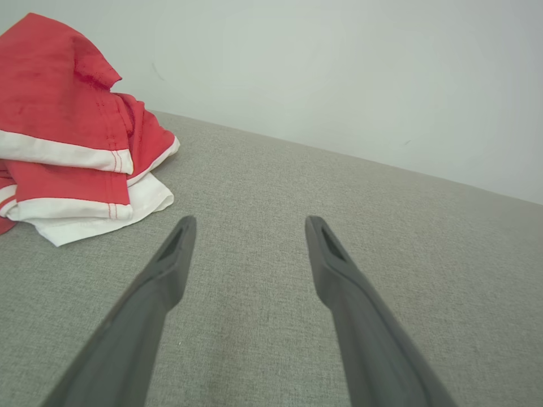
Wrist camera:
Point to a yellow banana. not found
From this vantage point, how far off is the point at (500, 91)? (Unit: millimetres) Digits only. 573
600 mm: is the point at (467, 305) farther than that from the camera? nope
